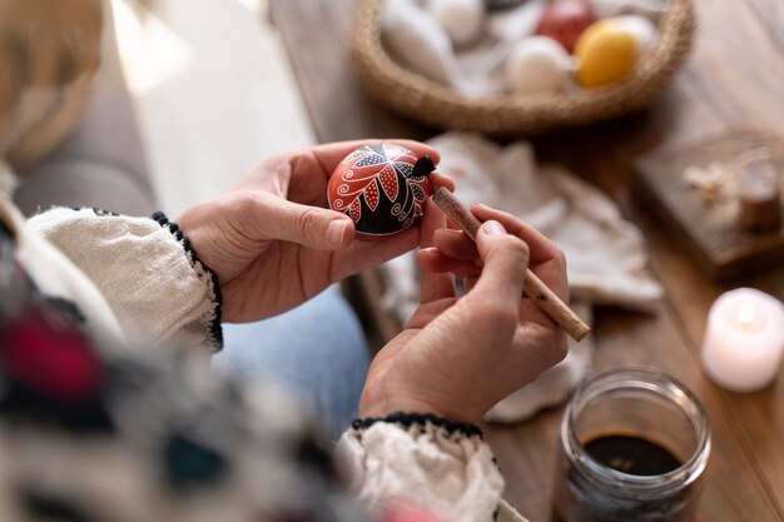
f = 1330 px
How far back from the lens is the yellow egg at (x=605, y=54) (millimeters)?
930 millimeters.
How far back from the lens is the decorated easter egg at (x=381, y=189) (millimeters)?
698 millimeters.
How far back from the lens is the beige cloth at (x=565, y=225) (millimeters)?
896 millimeters.
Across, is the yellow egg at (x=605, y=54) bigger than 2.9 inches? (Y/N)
N.
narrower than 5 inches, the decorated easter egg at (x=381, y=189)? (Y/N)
Y.
